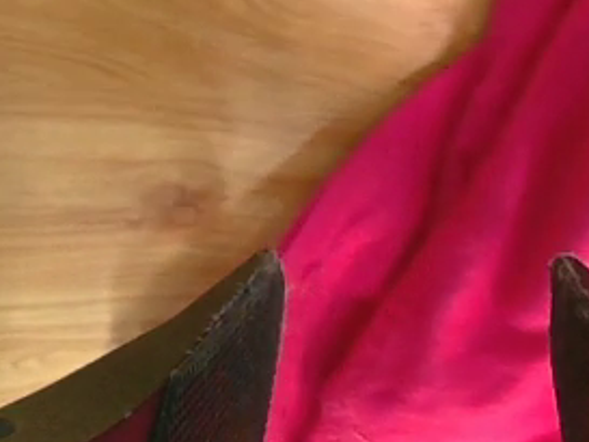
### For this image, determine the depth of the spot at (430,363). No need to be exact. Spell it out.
Seventeen centimetres

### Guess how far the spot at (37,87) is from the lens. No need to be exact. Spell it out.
Fourteen centimetres

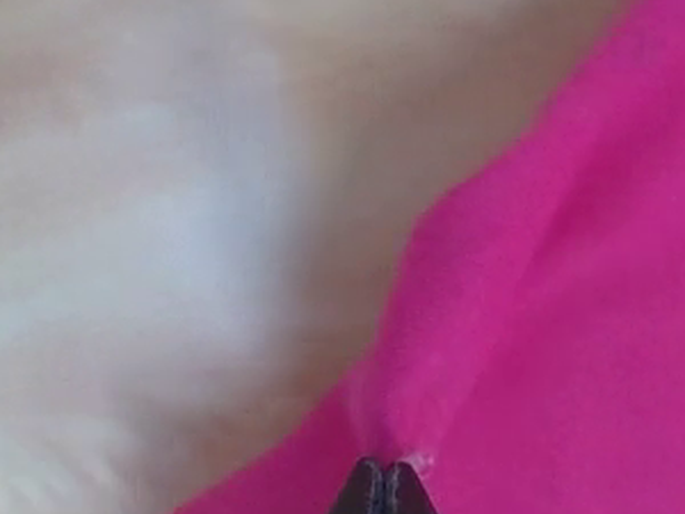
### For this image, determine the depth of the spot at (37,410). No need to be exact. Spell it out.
Nineteen centimetres

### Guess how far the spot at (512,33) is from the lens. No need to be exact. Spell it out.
Sixteen centimetres

